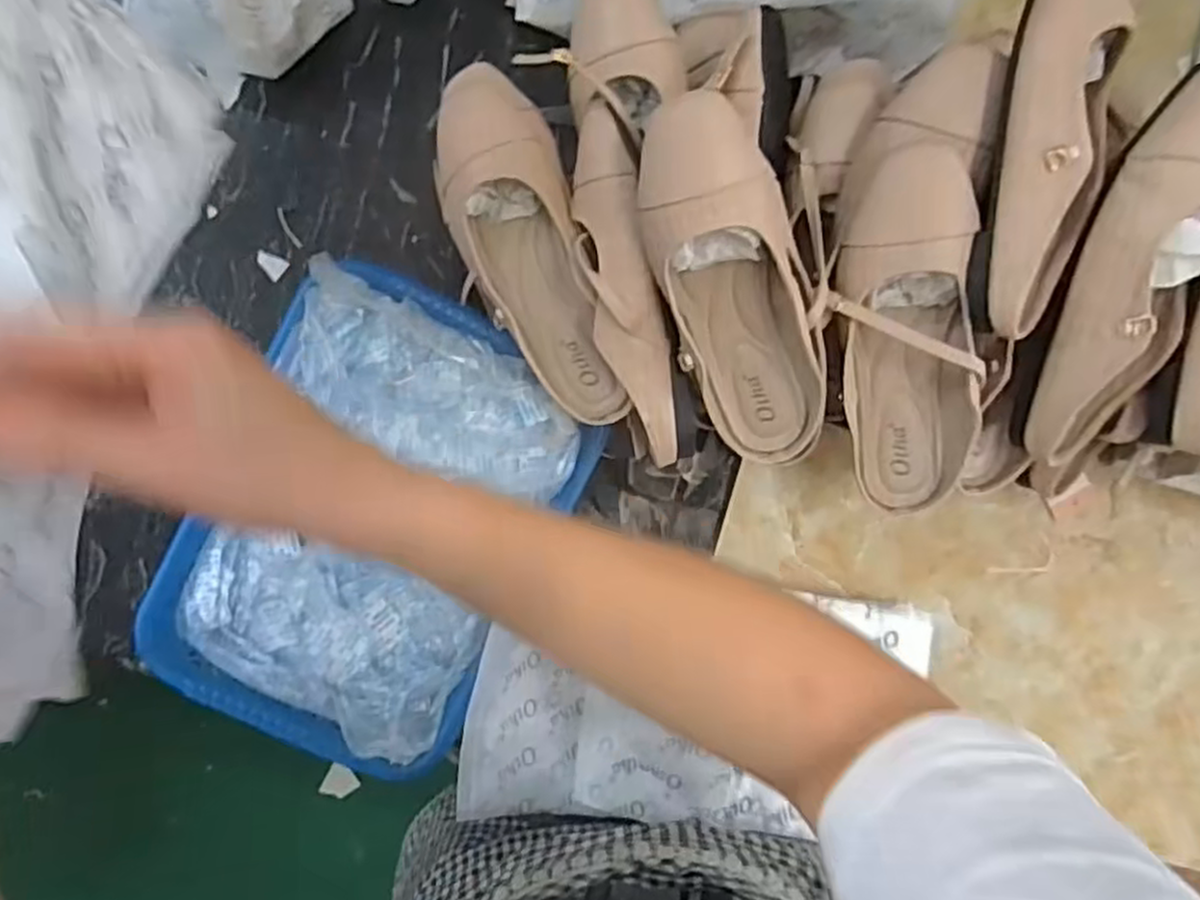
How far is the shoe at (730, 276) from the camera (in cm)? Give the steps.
Edge pixels: (685, 91), (777, 464)
Physical span across the view ≈ 23.6 cm
Span in the image = √((777 - 685)² + (464 - 91)²) = 384 px
Focal length ≈ 760 px
Depth = focal length × physical span / span in the image = 760 × 23.6 / 384 = 46.7 cm
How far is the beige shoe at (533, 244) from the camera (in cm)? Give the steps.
Edge pixels: (481, 62), (581, 424)
Physical span across the view ≈ 24.6 cm
Span in the image = √((581 - 481)² + (424 - 62)²) = 376 px
Depth = focal length × physical span / span in the image = 760 × 24.6 / 376 = 49.7 cm
